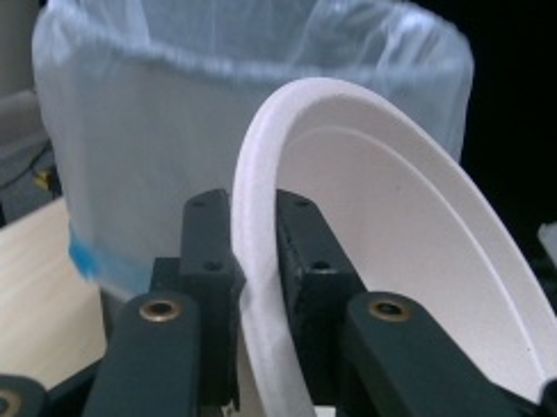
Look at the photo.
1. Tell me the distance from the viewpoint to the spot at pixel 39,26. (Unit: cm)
23.2
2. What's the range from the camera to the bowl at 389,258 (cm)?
21.8
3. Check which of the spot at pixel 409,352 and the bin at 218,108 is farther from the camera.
bin at 218,108
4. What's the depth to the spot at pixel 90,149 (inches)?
9.8
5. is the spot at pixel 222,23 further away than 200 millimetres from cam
Yes
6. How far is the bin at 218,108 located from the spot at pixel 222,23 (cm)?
20.8
